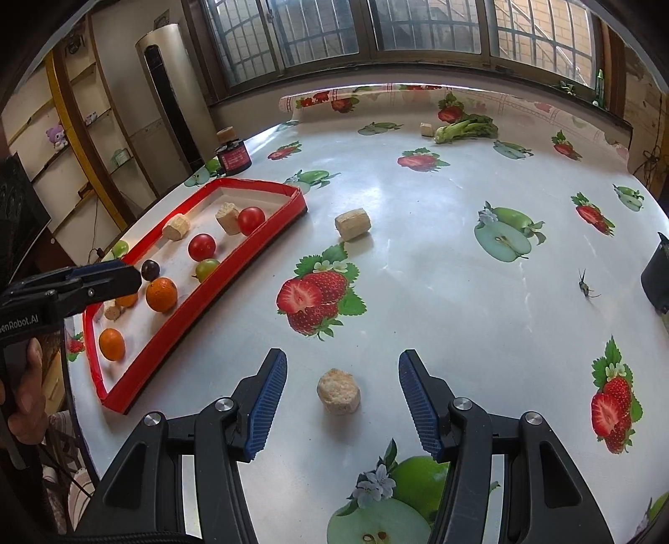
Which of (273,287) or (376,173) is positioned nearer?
(273,287)

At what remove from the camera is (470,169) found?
0.967ft

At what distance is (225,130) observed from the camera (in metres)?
0.365

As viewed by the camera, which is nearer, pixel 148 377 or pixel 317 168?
pixel 148 377

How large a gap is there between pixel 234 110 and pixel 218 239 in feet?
6.270

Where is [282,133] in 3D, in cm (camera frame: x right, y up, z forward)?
(-14.5, 38.1, 54.2)

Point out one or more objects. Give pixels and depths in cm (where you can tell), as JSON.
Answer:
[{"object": "tray", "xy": [234, 268], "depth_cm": 22.0}, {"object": "insect", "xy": [586, 287]}, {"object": "leafy green vegetable", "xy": [464, 127], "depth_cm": 35.6}]

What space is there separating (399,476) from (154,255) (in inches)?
15.52

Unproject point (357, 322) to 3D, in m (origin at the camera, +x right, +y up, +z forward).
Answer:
(0.011, -0.024, 0.183)

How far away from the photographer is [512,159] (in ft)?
1.003

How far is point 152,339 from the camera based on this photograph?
0.168 m

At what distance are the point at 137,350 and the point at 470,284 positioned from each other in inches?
12.54

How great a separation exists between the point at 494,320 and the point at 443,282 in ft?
0.166

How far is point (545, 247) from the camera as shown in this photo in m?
0.191

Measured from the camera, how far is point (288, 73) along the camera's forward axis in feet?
4.054

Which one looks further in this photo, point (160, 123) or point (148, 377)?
point (160, 123)

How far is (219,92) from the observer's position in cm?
145.7

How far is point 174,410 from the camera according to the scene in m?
0.156
